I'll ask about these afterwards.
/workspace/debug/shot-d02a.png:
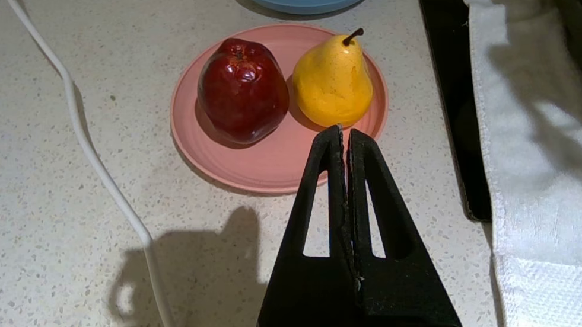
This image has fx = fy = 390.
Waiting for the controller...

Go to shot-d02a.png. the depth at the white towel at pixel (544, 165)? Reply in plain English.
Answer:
Maybe 329 millimetres.
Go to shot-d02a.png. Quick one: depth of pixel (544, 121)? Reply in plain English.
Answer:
About 353 millimetres from the camera.
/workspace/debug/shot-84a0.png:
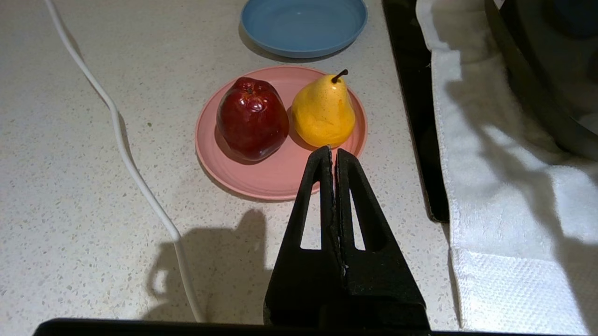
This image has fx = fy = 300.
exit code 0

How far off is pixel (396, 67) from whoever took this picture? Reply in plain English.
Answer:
The depth is 448 millimetres.
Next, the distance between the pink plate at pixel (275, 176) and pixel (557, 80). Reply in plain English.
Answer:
Roughly 306 millimetres in a straight line.
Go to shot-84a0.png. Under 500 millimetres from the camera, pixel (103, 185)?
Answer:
Yes
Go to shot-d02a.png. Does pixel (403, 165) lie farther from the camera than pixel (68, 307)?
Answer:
Yes
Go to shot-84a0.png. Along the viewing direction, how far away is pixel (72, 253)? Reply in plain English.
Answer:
About 306 millimetres from the camera.
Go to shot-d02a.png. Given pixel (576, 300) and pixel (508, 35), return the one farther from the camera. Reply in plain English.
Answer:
That would be pixel (508, 35).
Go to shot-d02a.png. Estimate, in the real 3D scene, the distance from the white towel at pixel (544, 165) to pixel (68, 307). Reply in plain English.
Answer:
Roughly 402 millimetres.
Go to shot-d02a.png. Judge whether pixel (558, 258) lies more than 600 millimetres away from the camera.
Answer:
No
